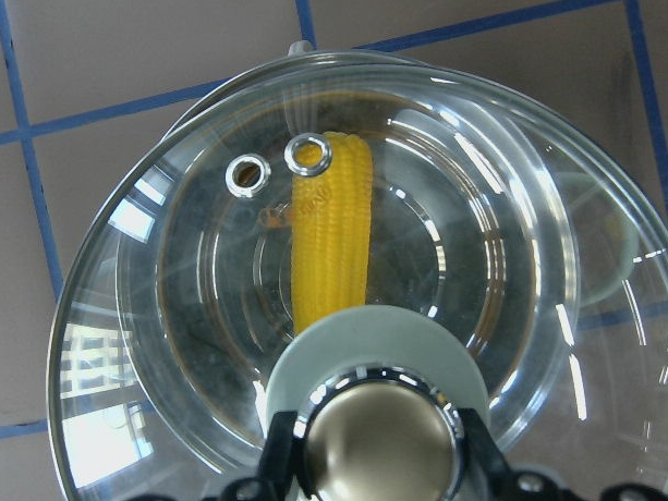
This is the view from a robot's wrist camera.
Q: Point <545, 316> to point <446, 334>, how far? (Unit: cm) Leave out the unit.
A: 10.7
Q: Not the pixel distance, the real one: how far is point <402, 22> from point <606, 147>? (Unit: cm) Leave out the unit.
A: 17.9
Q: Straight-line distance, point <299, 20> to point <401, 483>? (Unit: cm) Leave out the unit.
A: 35.2
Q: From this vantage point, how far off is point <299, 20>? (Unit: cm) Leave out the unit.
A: 38.7
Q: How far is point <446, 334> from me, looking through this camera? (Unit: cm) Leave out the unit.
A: 15.8
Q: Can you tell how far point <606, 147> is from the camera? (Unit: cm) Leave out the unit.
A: 37.1
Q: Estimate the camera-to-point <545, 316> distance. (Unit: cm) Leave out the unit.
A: 24.2
